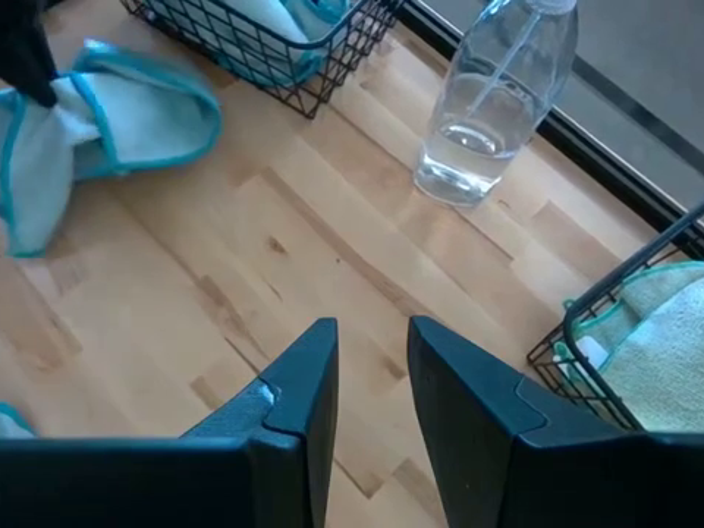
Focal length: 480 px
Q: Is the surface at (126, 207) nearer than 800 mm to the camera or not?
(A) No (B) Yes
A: B
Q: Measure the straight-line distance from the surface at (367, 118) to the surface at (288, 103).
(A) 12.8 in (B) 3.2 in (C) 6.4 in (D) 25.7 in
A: B
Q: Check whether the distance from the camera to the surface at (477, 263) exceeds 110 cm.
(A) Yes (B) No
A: B
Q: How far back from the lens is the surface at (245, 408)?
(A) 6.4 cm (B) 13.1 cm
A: A
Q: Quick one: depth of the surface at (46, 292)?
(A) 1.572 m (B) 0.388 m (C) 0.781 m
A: B
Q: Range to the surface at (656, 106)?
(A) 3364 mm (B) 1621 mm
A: B
